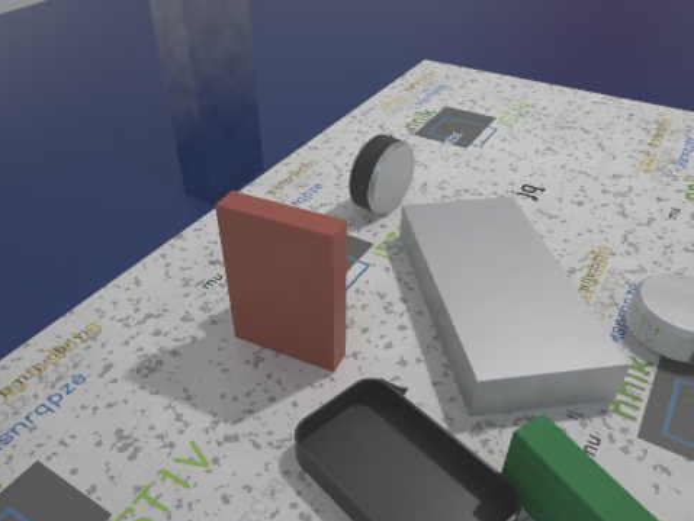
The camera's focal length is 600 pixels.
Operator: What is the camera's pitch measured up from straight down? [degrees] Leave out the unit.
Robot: 52
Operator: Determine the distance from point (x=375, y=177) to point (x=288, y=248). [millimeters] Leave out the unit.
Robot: 224
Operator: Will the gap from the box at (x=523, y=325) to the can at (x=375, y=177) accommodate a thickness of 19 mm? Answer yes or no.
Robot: Yes.
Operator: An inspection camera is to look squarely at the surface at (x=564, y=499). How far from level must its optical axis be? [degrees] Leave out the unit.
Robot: 0
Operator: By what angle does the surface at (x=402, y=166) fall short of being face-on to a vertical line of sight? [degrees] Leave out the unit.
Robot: 90
